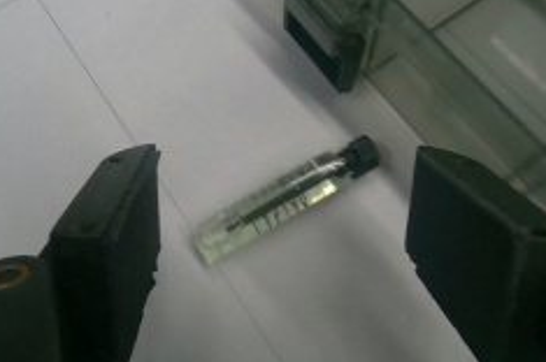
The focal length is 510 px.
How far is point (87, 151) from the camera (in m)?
0.14
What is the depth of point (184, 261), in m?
0.13
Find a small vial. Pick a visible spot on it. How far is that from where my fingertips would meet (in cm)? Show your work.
Where the fingertips would meet: at (278, 198), depth ~ 11.2 cm
Small vial: at (319, 177), depth ~ 13.0 cm
Forward = object depth - fingertip depth = 13.0 - 11.2 = 1.8 cm
Right of the fingertips ~ 1.2 cm
Down from the fingertips ~ -0.4 cm
Distance = sqrt(forward**2 + right**2 + down**2) = sqrt(1.8**2 + 1.2**2 + (-0.4)**2) = 2.2 cm
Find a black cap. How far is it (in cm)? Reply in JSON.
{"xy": [361, 154], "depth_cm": 12.8}
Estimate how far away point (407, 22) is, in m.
0.10
